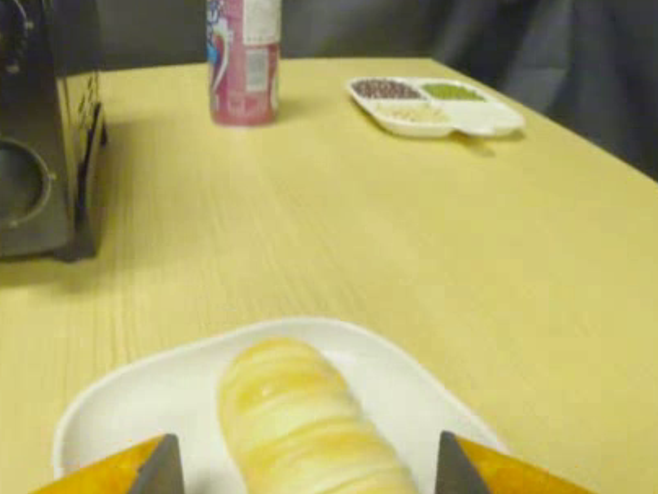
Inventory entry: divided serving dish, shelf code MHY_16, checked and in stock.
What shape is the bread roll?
Long and rounded, with ridges
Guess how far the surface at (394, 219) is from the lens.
The surface at (394, 219) sits about 0.333 metres away.
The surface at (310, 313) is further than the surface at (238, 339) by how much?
0.037 metres.
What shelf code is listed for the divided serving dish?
MHY_16
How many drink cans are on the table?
There is one can on the table.
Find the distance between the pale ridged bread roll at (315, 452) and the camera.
It's roughly 0.143 metres from the lens.
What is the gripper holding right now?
Nothing
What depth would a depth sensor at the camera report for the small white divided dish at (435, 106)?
It's roughly 0.504 metres from the lens.
